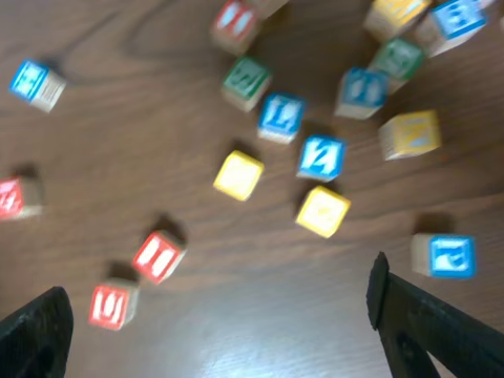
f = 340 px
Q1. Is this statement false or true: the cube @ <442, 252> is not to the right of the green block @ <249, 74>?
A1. False

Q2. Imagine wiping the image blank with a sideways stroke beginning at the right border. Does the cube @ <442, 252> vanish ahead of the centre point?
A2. Yes

